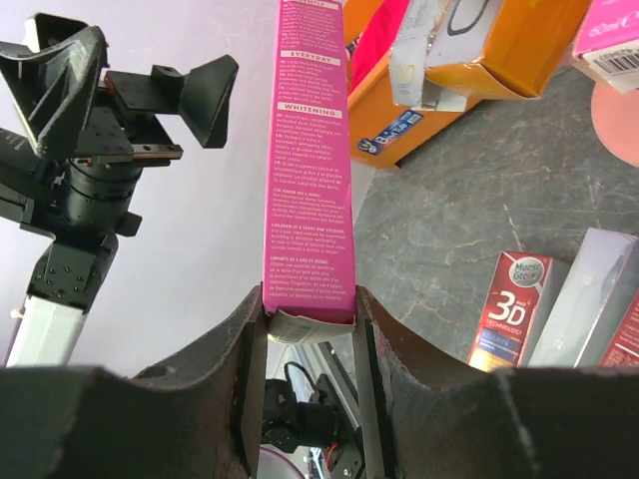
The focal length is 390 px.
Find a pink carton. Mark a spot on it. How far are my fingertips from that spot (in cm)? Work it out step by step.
Where the fingertips would meet: at (312, 295), depth ≈ 14.9 cm
Pink carton: at (310, 249), depth ≈ 13.4 cm
Ahead = object depth - fingertip depth = 13.4 - 14.9 = -1.5 cm
Right of the fingertips ≈ -0.1 cm
Down from the fingertips ≈ -1.7 cm
Distance = √(ahead² + right² + down²) = √((-1.5)² + (-0.1)² + (-1.7)²) = 2.3 cm
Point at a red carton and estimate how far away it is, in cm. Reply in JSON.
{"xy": [622, 353], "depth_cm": 25.2}
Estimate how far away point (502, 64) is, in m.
0.16
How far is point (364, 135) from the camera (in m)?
0.58
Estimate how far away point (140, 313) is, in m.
0.79
